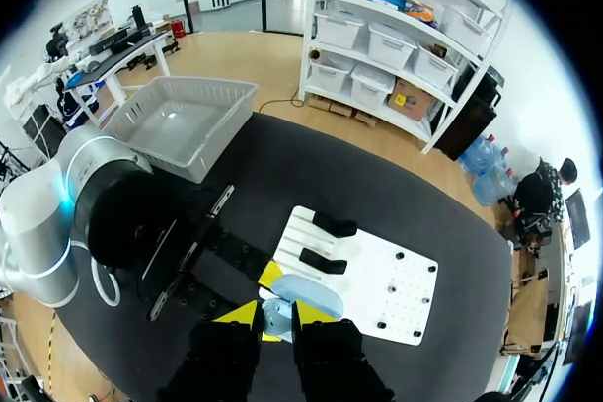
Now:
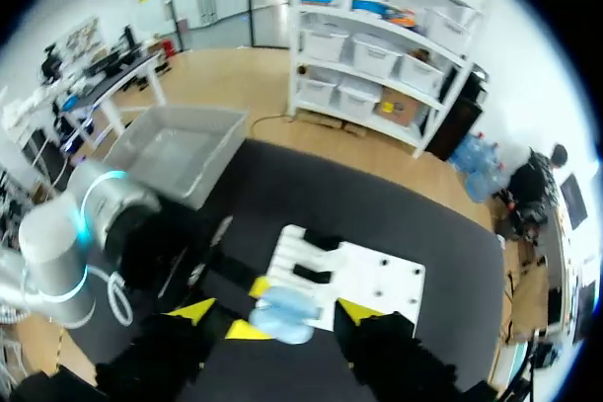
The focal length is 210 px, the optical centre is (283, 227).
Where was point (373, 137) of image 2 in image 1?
[384, 129]
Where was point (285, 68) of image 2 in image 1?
[297, 54]
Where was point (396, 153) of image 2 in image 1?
[406, 147]
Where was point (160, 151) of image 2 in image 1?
[161, 124]
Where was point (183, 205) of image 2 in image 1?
[181, 177]
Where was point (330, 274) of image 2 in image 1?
[345, 263]
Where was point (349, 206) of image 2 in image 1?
[364, 191]
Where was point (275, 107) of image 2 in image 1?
[285, 91]
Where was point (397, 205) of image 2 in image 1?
[413, 196]
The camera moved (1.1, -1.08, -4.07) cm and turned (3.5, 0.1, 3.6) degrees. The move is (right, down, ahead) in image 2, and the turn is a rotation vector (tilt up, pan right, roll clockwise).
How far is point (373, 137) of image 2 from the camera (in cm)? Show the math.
Same point in image 1: (384, 129)
Lens distortion: too large to triangulate
Estimated depth ≈ 155.3 cm
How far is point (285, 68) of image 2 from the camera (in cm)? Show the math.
Same point in image 1: (297, 54)
Lens distortion: too large to triangulate
Estimated depth ≈ 208.7 cm
